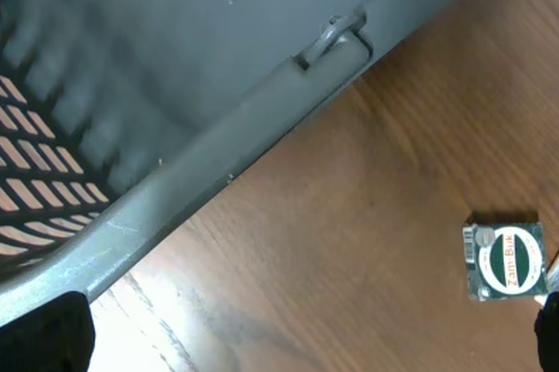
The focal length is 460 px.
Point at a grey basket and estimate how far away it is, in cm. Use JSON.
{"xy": [91, 67], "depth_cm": 39.1}
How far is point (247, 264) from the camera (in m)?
0.387
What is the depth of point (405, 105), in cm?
42.1
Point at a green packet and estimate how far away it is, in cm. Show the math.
Location: (504, 247)
Endpoints: (465, 263), (543, 256)
Apparent size = √((543 - 465)² + (263 - 256)²) = 78 px
Actual size ≈ 6.6 cm
Distance = focal length × actual size / apparent size = 460 × 6.6 / 78 = 38.9 cm
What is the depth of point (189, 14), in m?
0.406
